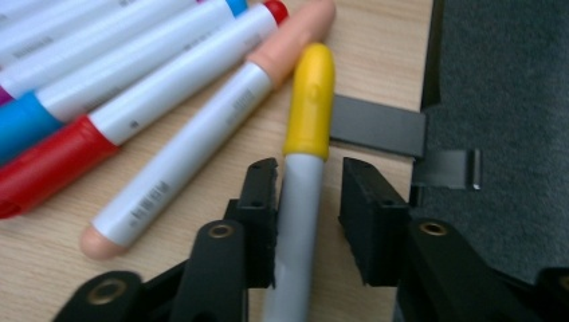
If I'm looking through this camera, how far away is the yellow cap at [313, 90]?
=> 111 mm
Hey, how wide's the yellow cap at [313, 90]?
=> 15 mm
